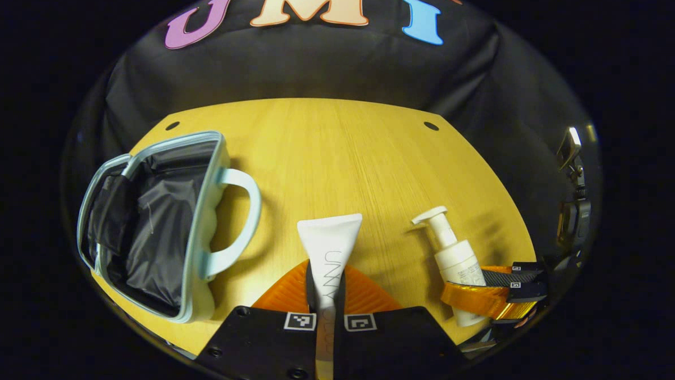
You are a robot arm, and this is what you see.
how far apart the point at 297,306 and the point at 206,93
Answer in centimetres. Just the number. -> 71.4
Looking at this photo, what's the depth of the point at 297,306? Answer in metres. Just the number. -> 0.076
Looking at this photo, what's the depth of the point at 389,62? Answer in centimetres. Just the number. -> 42.7
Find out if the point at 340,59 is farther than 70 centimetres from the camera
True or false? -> False
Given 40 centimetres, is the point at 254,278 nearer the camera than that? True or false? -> True
